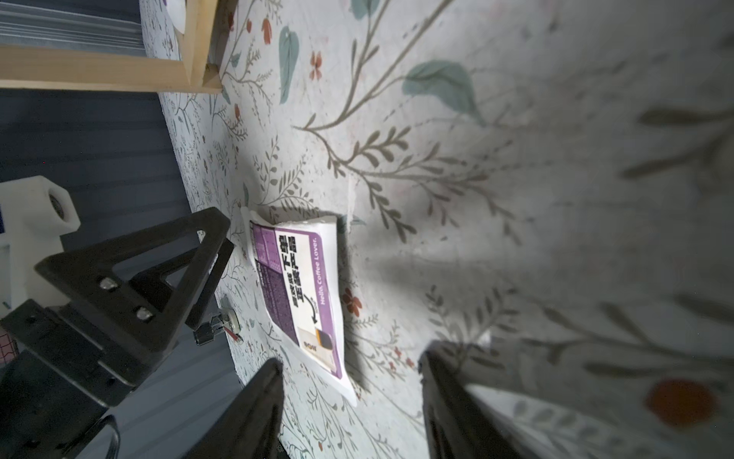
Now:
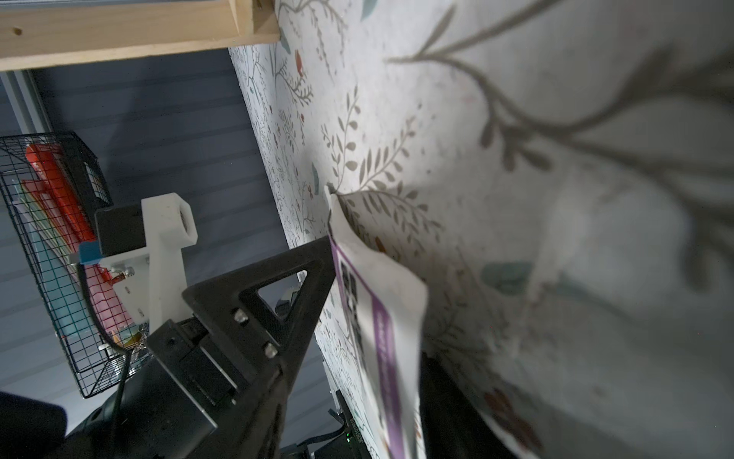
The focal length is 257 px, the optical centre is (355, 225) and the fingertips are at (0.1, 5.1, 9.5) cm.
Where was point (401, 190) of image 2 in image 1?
[301, 193]
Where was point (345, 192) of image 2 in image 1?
[269, 202]
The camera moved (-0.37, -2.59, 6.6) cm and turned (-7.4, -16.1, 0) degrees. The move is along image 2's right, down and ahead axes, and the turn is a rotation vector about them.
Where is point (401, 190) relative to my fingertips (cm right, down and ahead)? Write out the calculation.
Same point in image 1: (301, 193)
Lens distortion: small, but non-square pixels can throw off triangulation
Depth by eye ~ 8.0 cm
Right of the camera = (x - centre x) * depth / focal length = (401 - 355) * 8.0 / 257 = 1.4 cm
Down from the camera = (y - centre y) * depth / focal length = (190 - 225) * 8.0 / 257 = -1.1 cm
From the fingertips = (right, down, depth) - fingertips = (1.4, -1.1, 8.0) - (0.1, 5.1, 9.5) = (1.3, -6.2, -1.5) cm
Between the fingers? no
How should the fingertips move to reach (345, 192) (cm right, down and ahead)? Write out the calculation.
Same point in image 1: (269, 202)
Lens distortion: small
With the camera's turn undone = (269, 202) rotated by (7.4, 16.1, 0) degrees = (343, 170)
Shift in y = 170 - 192 = -22 px
Pixels from centre = 170 - 225 = -55 px
Depth = (focal length * move down - pixels from centre * move ahead) / shift = (257 * (-2.59) - (-55) * 6.6) / (-22) = (-665.63 - (-363)) / (-22) = -302.63 / (-22) = 13.8 cm
Right of the camera ~ -0.6 cm
Down from the camera ~ -1.6 cm
From the fingertips = (right, down, depth) - fingertips = (-0.6, -1.6, 13.8) - (0.1, 5.1, 9.5) = (-0.7, -6.7, 4.3) cm
Between the fingers? no
